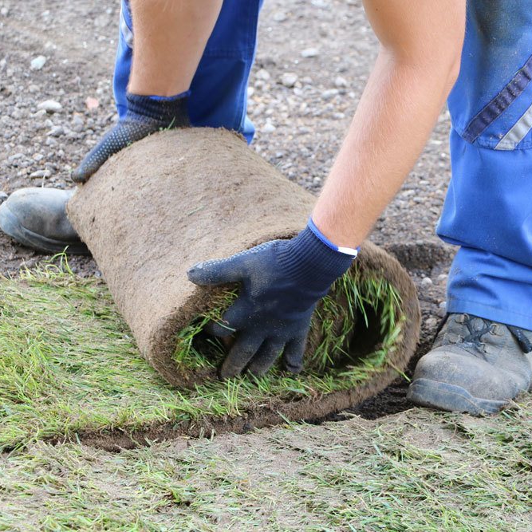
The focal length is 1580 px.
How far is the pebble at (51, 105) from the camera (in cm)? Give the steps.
Opposite edges: (37, 104), (62, 108)
True size ≈ 11.8 cm
Size in the image = sqrt((62 - 37)^2 + (108 - 104)^2) = 25 px
Depth = focal length * true size / size in the image = 1580 * 11.8 / 25 = 745.8 cm
